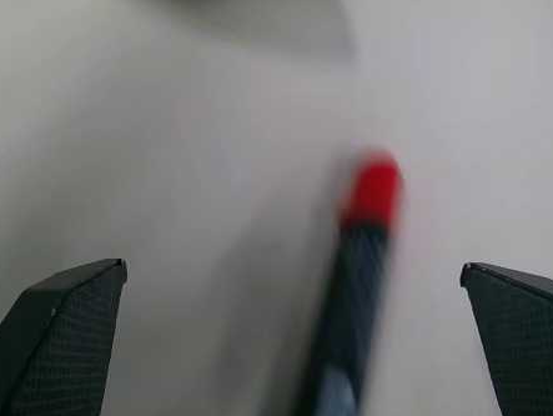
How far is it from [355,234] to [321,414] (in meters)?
0.06

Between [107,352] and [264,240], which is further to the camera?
[264,240]

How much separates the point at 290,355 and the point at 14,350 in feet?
0.29

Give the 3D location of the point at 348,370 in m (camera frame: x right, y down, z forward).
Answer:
(0.019, 0.043, 0.129)

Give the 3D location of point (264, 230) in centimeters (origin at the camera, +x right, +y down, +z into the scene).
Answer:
(-0.4, 0.7, 16.2)

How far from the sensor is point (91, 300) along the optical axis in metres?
0.08

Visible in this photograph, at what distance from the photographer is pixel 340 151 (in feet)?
0.62

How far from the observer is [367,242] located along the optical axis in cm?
15.5

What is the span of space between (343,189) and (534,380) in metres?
0.11

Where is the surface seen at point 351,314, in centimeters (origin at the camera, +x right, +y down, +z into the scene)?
(2.1, 3.0, 14.0)

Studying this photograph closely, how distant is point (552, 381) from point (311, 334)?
74 mm

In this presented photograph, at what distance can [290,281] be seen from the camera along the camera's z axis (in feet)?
0.50

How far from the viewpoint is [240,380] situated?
130 mm

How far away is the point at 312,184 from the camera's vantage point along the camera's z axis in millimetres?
178

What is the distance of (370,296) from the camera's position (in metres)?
0.14

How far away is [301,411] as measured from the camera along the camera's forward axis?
12.4 centimetres

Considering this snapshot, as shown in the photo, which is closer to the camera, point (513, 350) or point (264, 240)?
point (513, 350)

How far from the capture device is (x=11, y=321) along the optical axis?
6.6 cm

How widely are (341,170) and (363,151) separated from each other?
0.046 ft

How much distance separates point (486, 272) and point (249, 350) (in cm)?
6.7
